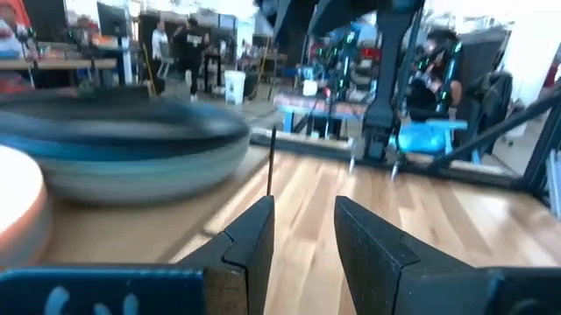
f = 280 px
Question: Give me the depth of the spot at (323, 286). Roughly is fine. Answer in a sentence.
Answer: I'd estimate 14 inches.

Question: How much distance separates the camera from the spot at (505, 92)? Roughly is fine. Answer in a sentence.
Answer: It's 71 inches away.

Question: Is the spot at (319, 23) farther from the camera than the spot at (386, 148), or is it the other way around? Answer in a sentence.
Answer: The spot at (386, 148) is further.

